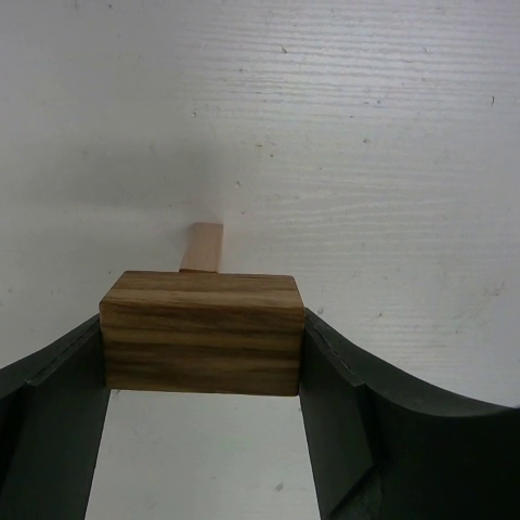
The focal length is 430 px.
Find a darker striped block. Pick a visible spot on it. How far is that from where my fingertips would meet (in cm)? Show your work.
Where the fingertips would meet: pixel (204, 318), depth ≈ 14.9 cm
Darker striped block: pixel (202, 333), depth ≈ 12.5 cm
Ahead = object depth - fingertip depth = 12.5 - 14.9 = -2.4 cm
Right of the fingertips ≈ 0.0 cm
Down from the fingertips ≈ 0.1 cm
Distance = √(ahead² + right² + down²) = √((-2.4)² + 0.0² + 0.1²) = 2.4 cm
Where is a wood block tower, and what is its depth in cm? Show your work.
Location: (203, 247)
Edge pixels: (186, 246), (221, 249)
Size in the image = √((221 - 186)² + (249 - 246)²) = 35 px
Real size ≈ 1.6 cm
Distance from the camera = focal length · real size / size in the image = 430 · 1.6 / 35 = 19.7 cm
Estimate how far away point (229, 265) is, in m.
0.23
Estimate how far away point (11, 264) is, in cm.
23.2
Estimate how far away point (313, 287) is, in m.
0.23
